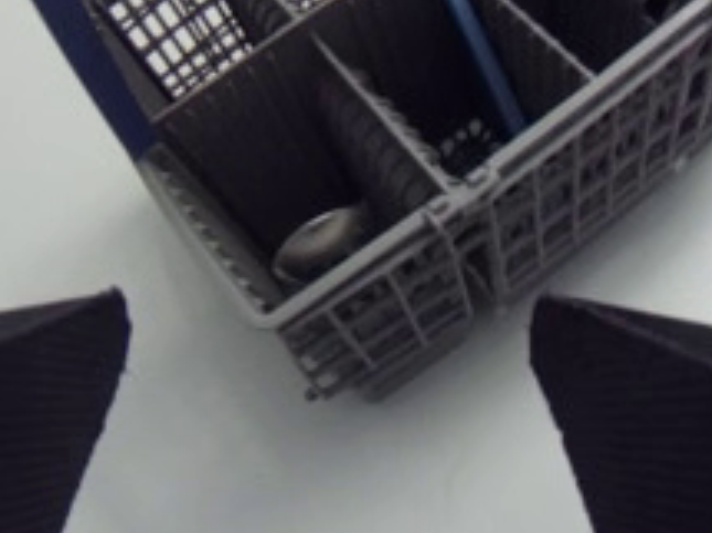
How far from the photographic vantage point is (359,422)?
283 mm

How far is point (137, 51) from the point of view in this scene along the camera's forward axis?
26.6 cm

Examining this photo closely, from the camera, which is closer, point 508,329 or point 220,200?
point 220,200

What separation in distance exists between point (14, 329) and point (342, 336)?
0.425ft

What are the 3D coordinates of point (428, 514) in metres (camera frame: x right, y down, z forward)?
(0.027, 0.091, 0.264)

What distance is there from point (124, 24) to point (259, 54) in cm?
8.1

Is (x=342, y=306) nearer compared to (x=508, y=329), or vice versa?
(x=342, y=306)

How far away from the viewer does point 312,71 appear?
22.4 cm

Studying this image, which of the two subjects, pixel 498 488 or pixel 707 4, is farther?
pixel 498 488

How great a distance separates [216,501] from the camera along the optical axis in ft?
0.928

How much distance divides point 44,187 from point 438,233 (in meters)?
0.253

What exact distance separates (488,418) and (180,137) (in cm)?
14.9

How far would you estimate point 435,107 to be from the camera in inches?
11.02

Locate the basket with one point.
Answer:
(468, 84)

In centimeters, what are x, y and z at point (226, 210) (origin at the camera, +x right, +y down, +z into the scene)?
(-4.3, -1.8, 24.6)

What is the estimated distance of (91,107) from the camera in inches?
14.62

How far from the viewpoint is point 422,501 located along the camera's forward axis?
266 mm

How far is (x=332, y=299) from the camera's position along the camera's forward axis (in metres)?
0.182
